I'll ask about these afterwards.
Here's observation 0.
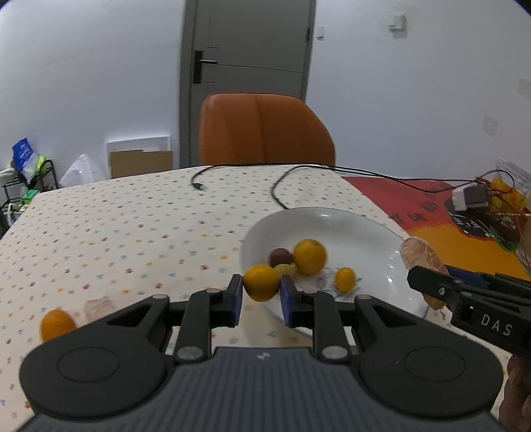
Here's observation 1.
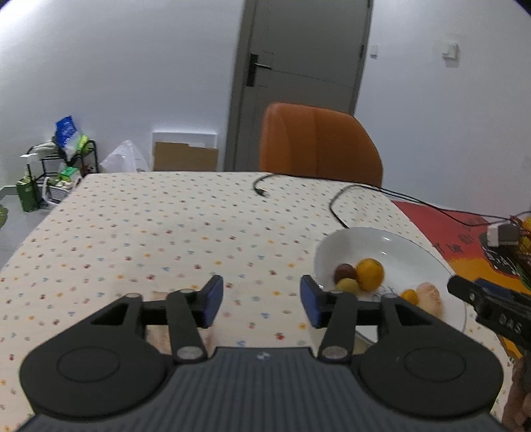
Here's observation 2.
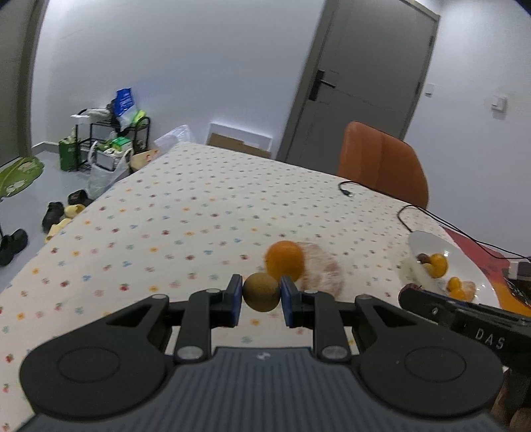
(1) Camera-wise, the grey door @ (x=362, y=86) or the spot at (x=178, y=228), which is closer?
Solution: spot at (x=178, y=228)
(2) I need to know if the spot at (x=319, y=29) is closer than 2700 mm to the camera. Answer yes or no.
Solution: Yes.
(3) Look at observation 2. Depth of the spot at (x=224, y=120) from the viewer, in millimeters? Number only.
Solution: 1669
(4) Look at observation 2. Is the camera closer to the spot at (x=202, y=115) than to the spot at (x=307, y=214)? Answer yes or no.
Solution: No.
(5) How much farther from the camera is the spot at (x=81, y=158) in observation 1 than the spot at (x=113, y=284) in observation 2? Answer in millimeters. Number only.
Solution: 1174
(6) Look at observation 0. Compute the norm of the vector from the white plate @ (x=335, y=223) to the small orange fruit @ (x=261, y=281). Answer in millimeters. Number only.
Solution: 207
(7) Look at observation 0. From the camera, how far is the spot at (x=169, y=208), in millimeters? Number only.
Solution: 375
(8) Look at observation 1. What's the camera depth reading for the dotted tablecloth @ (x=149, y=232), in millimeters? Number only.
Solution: 326
